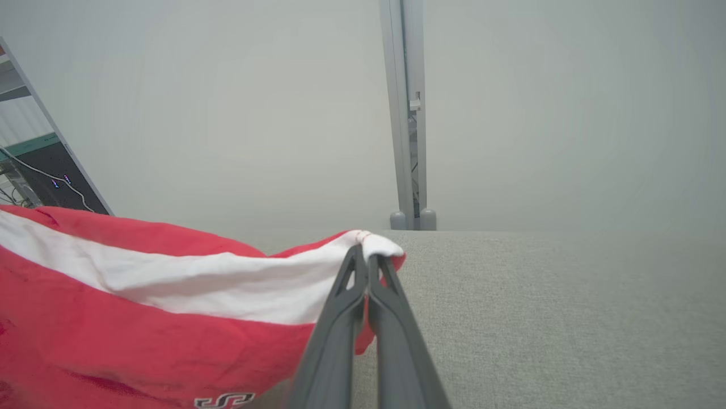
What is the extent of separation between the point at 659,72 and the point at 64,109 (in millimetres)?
1366

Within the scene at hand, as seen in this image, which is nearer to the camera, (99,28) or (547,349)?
(547,349)

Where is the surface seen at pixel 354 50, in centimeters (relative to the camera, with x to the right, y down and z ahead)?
(-1.4, -33.8, 52.9)

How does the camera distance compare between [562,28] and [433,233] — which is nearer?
[433,233]

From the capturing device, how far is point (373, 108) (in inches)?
22.79

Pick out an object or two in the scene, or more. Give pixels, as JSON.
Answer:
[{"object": "loose cable", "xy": [39, 170]}]

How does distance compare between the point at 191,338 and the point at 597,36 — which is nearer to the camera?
the point at 191,338

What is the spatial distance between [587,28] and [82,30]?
3.420 feet

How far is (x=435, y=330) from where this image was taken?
23.8 cm

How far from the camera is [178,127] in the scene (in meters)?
0.702

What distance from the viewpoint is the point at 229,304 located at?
0.395 ft

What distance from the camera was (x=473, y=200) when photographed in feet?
2.122

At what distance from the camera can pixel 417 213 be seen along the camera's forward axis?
708mm

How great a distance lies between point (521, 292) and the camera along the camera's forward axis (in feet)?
0.870

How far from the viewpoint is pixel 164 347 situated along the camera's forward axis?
0.119 meters

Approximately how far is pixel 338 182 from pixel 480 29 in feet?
1.351

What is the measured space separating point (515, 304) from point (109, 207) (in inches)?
46.10

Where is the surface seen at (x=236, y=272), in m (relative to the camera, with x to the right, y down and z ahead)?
(-0.053, 0.019, 0.118)
